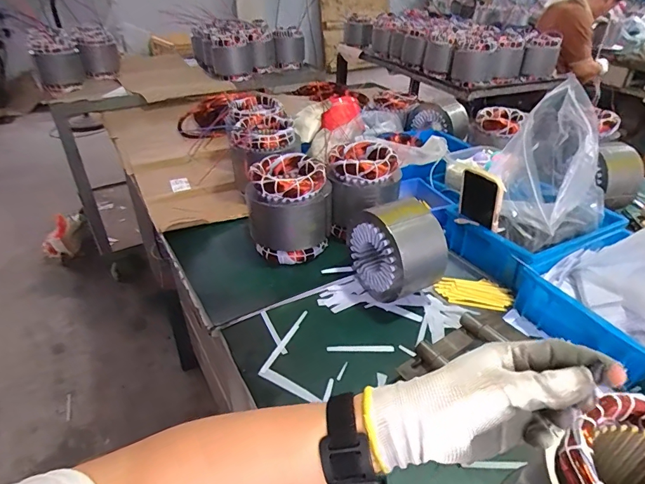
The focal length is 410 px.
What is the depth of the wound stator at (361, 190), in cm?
81.1
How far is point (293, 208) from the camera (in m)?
0.684
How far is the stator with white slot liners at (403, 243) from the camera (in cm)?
66.7
